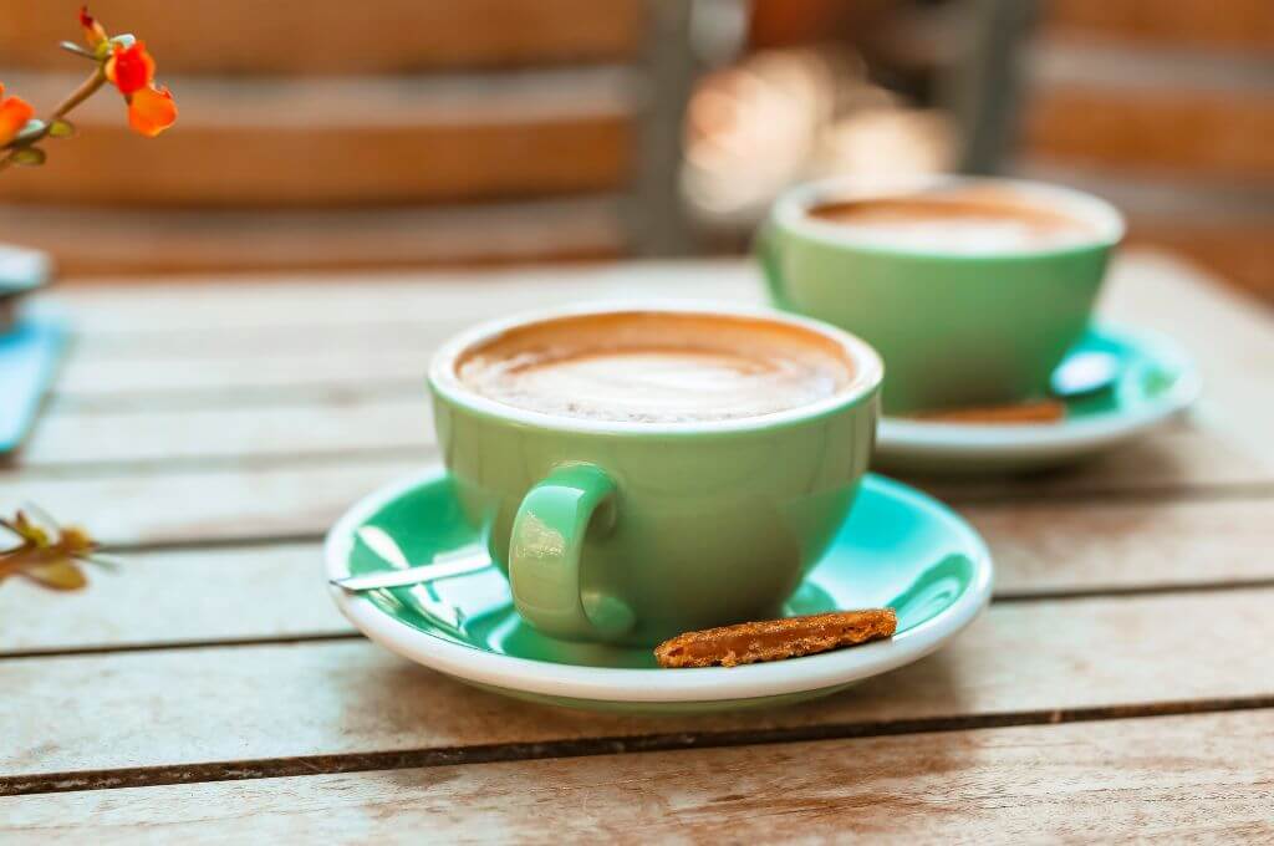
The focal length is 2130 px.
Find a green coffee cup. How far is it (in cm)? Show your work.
Pixel: (655, 495)
Endpoints: (460, 499), (857, 484)
Apparent size = sqrt((857 - 460)^2 + (499 - 484)^2) = 397 px
Actual size: about 8.8 cm
Distance from the camera = focal length * actual size / apparent size = 2130 * 8.8 / 397 = 47.2 cm
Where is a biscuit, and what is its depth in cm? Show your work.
Pixel: (775, 638)
Endpoints: (655, 656), (897, 621)
Apparent size = sqrt((897 - 655)^2 + (656 - 621)^2) = 245 px
Actual size: about 5.2 cm
Distance from the camera = focal length * actual size / apparent size = 2130 * 5.2 / 245 = 45.2 cm
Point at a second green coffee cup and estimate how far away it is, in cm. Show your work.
Pixel: (943, 295)
Endpoints: (764, 271), (1089, 315)
Apparent size = sqrt((1089 - 764)^2 + (315 - 271)^2) = 328 px
Actual size: about 9.6 cm
Distance from the camera = focal length * actual size / apparent size = 2130 * 9.6 / 328 = 62.3 cm
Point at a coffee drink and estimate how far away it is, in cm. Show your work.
Pixel: (655, 368)
Endpoints: (457, 368), (850, 368)
Apparent size = 850 - 457 = 393 px
Actual size: about 9.8 cm
Distance from the camera = focal length * actual size / apparent size = 2130 * 9.8 / 393 = 53.1 cm
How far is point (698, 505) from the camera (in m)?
0.464
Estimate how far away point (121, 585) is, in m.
0.543
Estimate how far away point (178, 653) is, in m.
0.505
